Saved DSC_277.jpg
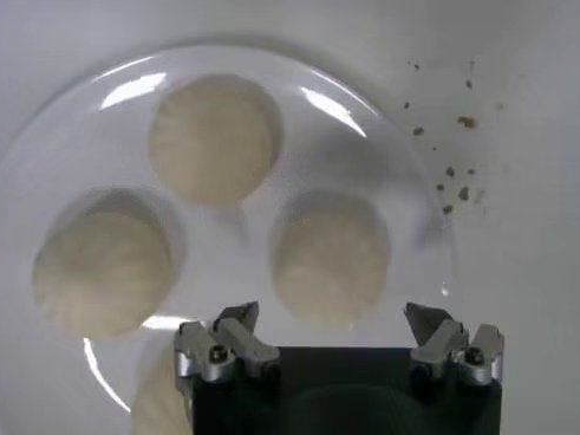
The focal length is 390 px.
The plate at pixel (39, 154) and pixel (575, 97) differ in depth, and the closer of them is the plate at pixel (39, 154).
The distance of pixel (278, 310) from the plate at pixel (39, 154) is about 188 millimetres.
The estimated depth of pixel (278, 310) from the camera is 282 millimetres.
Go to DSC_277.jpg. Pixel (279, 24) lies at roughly 287 millimetres from the camera.
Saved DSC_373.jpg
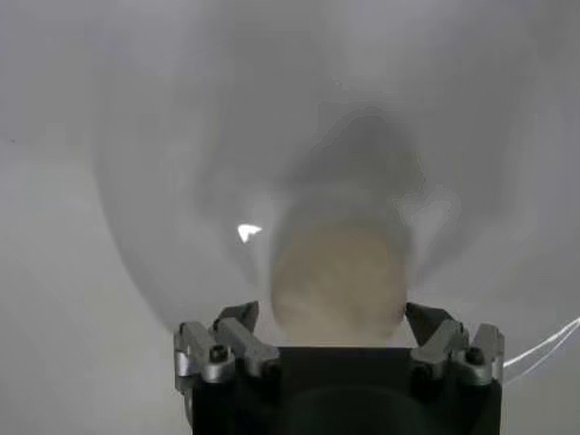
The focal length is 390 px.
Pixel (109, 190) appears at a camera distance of 230 millimetres.
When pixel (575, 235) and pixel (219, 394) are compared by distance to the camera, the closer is pixel (219, 394).
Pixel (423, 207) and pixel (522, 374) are 138 millimetres apart.
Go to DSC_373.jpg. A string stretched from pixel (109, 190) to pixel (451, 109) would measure 207 millimetres.
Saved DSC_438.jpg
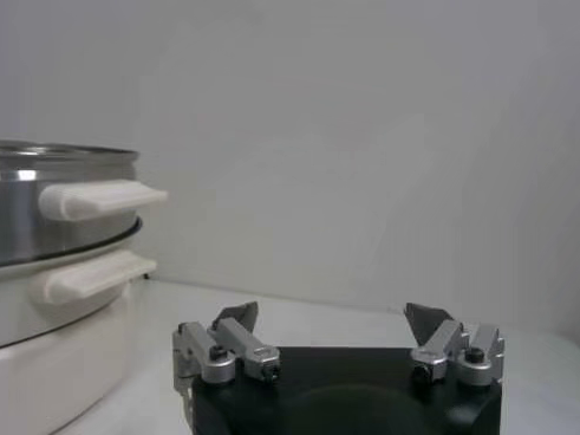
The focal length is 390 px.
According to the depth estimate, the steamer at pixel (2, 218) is 252 millimetres from the camera.
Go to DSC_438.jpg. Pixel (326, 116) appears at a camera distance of 551 millimetres.
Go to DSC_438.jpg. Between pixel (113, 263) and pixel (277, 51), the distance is 387 millimetres.
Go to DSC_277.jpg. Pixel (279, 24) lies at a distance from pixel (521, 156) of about 215 millimetres.
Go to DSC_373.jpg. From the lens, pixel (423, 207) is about 237 millimetres away.
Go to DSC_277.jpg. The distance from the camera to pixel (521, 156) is 296 millimetres.
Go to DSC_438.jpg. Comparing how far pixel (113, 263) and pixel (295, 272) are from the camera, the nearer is pixel (113, 263).
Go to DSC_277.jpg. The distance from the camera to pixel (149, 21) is 283 millimetres.
